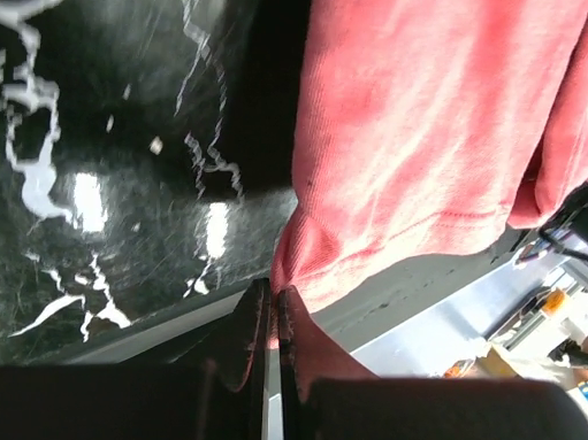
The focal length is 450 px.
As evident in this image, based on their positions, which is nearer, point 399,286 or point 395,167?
point 395,167

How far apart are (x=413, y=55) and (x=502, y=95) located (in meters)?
0.05

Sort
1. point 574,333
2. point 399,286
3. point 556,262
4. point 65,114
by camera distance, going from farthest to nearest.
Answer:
point 574,333
point 556,262
point 399,286
point 65,114

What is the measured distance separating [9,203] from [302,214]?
76 millimetres

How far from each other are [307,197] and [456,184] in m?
0.08

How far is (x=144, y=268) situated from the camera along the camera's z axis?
153 millimetres

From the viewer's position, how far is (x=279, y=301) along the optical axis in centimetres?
12.8

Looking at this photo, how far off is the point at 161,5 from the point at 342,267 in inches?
3.80

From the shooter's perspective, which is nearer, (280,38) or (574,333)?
(280,38)

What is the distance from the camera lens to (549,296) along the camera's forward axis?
102.5 centimetres

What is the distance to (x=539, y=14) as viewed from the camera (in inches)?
5.69

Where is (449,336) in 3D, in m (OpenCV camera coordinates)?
(0.212, 0.159, 0.614)

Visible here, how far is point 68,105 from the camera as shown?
0.326 feet

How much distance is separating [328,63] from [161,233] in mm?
76

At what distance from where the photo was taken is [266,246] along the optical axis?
0.19m

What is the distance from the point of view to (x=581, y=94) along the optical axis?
182 millimetres

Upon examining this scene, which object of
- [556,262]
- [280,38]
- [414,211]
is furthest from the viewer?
[556,262]

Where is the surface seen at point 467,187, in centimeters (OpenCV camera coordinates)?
(7.0, -1.3, 18.2)

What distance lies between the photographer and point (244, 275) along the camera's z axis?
19.6 centimetres

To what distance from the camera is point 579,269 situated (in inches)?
27.98

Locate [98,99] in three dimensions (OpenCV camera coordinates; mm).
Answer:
(-45, -28, 102)

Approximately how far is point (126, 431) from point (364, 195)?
0.11m

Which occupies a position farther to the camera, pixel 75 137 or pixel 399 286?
pixel 399 286
